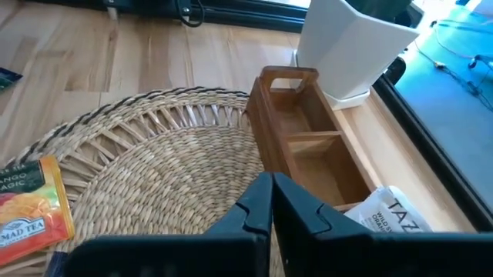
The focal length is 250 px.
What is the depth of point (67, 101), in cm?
26.1
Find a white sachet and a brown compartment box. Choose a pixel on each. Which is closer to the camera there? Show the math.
White sachet: at (386, 212), depth ≈ 18.0 cm
Brown compartment box: at (303, 149), depth ≈ 26.2 cm
Compare the depths: 18.0 < 26.2
Closer to the camera: white sachet
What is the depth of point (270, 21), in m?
0.457
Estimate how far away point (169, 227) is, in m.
0.206
